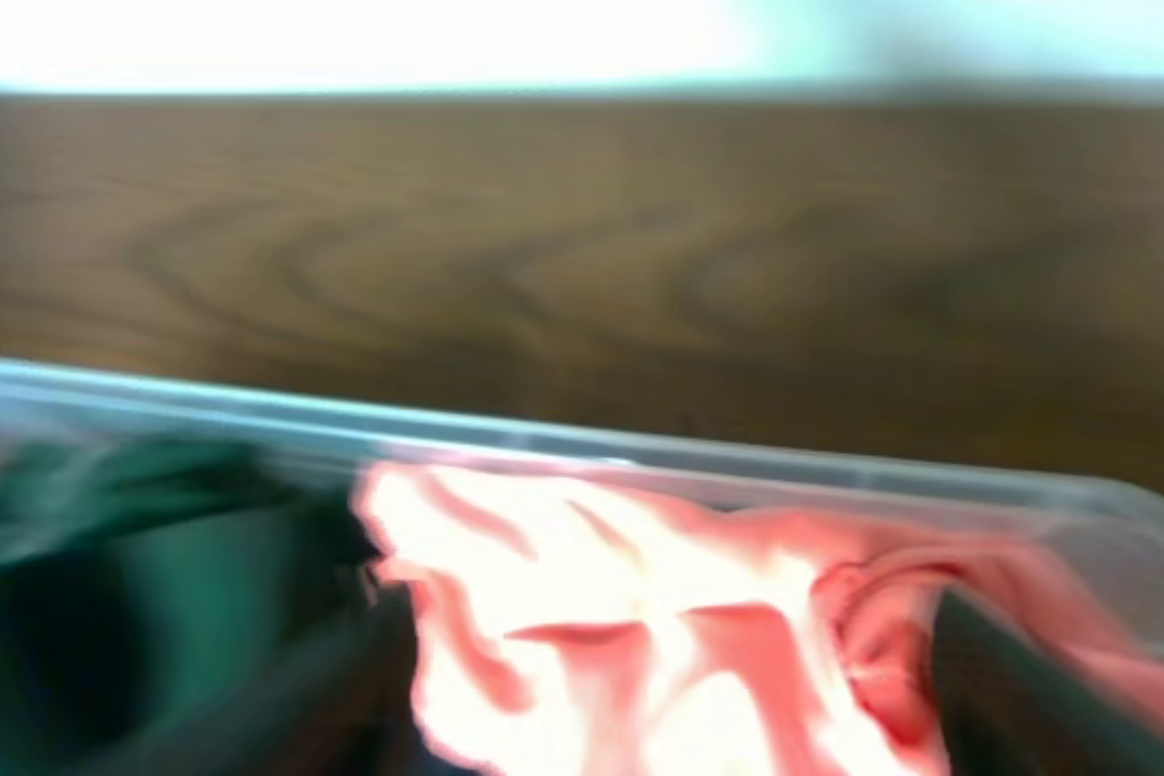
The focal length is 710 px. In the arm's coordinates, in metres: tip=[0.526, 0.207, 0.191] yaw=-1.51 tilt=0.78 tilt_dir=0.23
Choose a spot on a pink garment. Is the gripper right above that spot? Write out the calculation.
Pink garment: at (633, 644)
Going straight down, the gripper lands at: (723, 635)
Gap right in the picture ≈ -0.022 m
Gap up in the picture ≈ -0.002 m
Picture right, in the arm's axes = (cos(yaw), sin(yaw)) = (cos(-1.51), sin(-1.51)) = (0.061, -0.998)
Picture up, in the arm's axes = (-sin(yaw), cos(yaw)) = (0.998, 0.061)
Move = gap right × picture right + gap up × picture up = -0.022 × (0.061, -0.998) + (-0.002) × (0.998, 0.061) = (-0.003, 0.022) m
New position = tip + move = (0.526, 0.207) + (-0.003, 0.022) = (0.523, 0.229) m
Length of the move = √((-0.003)² + 0.022²) = 0.022 m
Lined up (within 0.02 m)? 0.022 ≥ 0.02, so no
